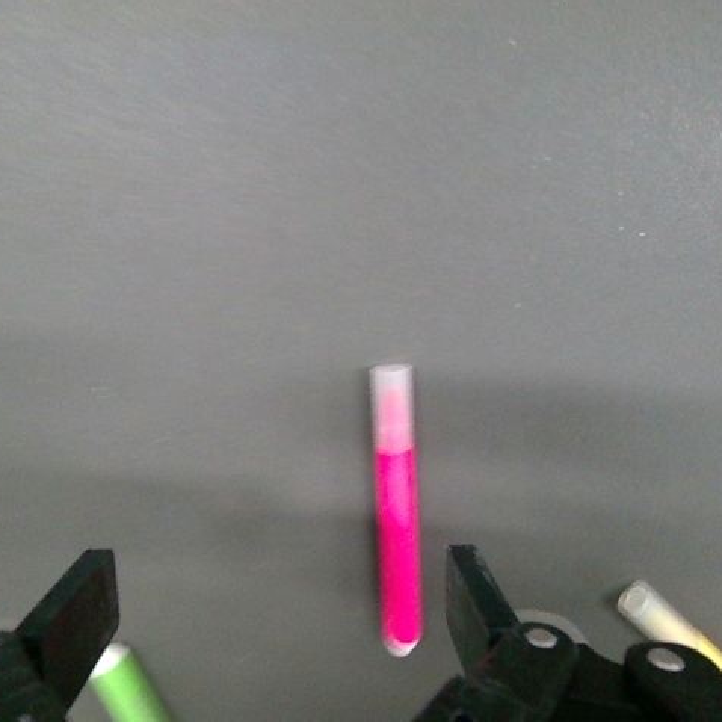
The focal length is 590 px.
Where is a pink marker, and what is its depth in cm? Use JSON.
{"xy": [391, 381], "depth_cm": 24.5}
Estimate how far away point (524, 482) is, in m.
0.259
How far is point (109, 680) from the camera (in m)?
0.269
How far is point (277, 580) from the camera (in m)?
0.271
